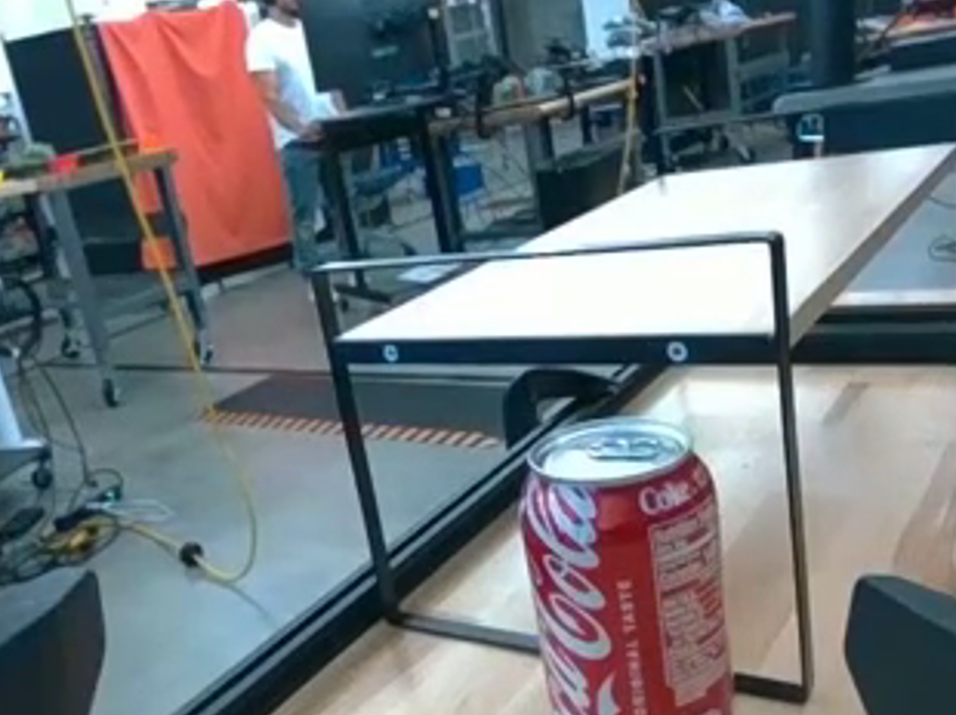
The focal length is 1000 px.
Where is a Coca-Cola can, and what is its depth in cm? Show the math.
Pixel: (633, 608)
Endpoints: (539, 617), (723, 596)
Size in the image = √((723 - 539)² + (617 - 596)²) = 185 px
True size ≈ 6.0 cm
Distance from the camera = focal length × true size / size in the image = 1000 × 6.0 / 185 = 32.4 cm
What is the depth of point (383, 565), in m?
0.499
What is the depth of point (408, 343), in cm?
42.5
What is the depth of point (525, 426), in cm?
69.2
